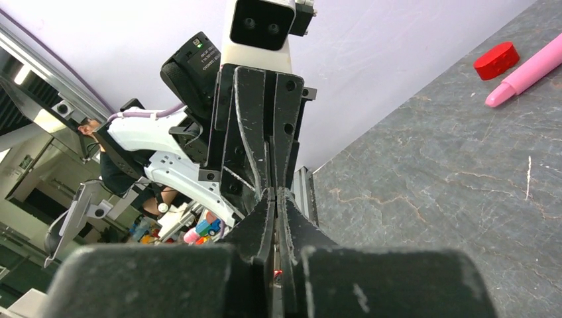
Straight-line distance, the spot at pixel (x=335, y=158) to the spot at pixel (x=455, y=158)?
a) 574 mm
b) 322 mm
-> b
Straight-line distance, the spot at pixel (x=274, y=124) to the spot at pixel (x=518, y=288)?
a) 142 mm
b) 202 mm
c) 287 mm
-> c
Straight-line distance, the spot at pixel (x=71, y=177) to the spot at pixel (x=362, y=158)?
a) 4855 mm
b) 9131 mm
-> a
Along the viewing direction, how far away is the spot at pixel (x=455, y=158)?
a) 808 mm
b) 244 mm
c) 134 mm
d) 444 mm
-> d
